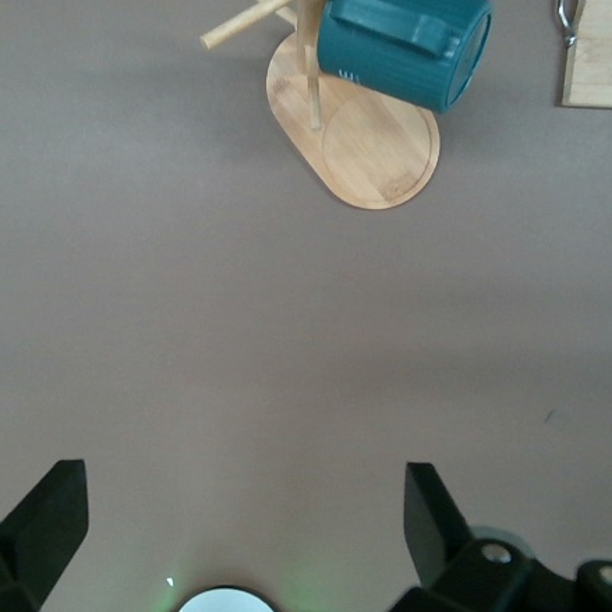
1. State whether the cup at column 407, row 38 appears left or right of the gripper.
Measured against the claw, the cup at column 407, row 38 lies right.
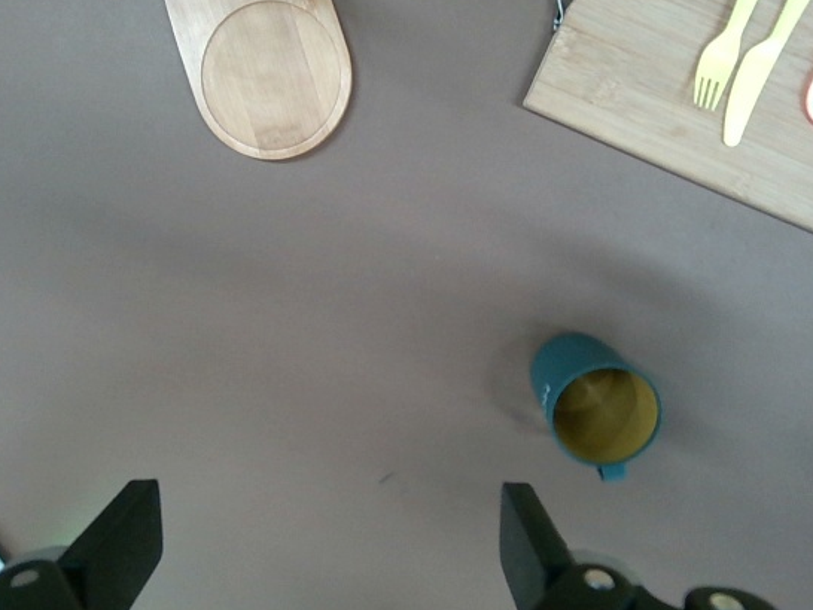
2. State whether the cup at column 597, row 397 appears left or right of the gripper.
Measured against the claw, the cup at column 597, row 397 lies right.
